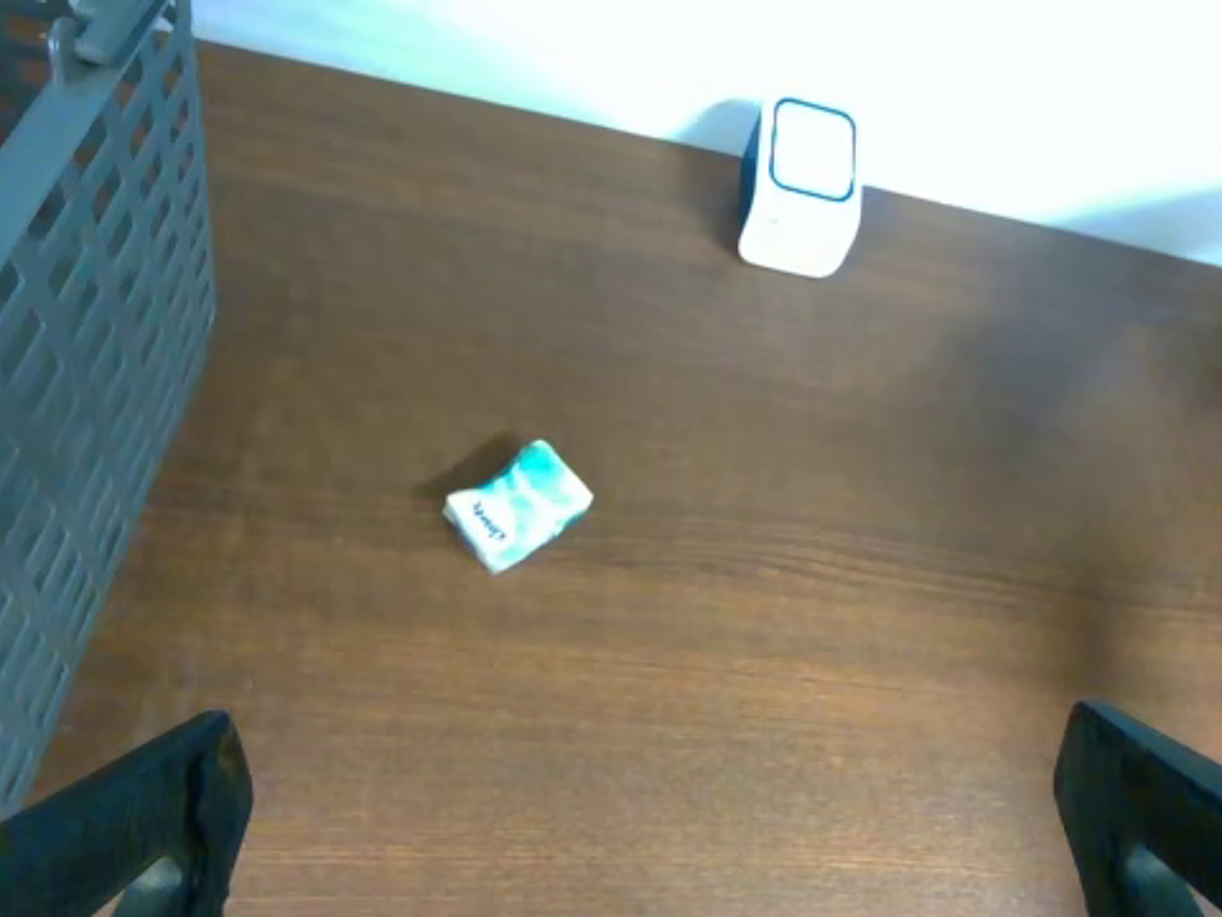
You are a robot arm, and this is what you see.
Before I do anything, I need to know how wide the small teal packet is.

I'd put it at 47 millimeters.

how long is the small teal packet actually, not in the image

Somewhere around 74 millimeters.

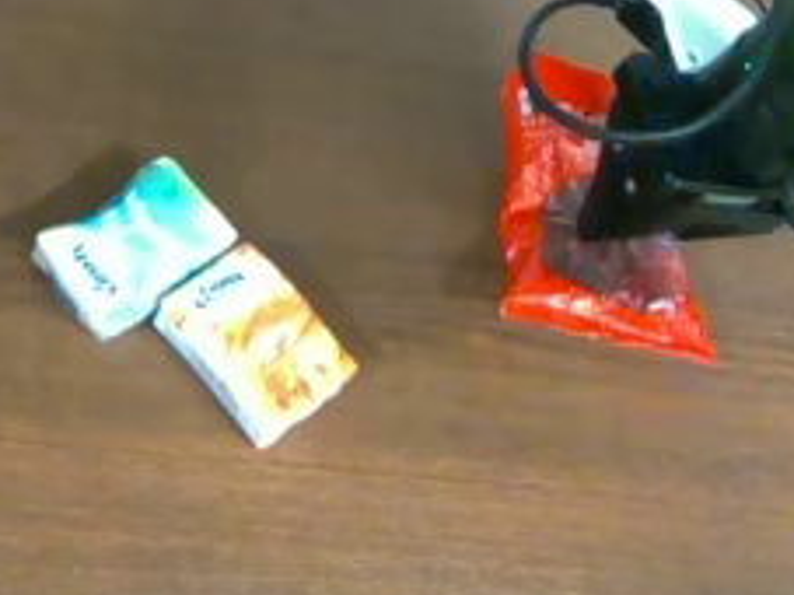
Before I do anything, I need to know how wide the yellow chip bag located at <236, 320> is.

I'd put it at 54 millimeters.

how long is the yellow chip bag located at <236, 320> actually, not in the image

Somewhere around 76 millimeters.

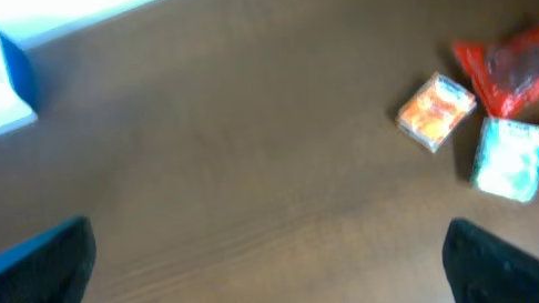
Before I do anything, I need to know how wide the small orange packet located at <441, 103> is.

I'd put it at 57 millimeters.

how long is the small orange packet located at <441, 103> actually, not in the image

Somewhere around 82 millimeters.

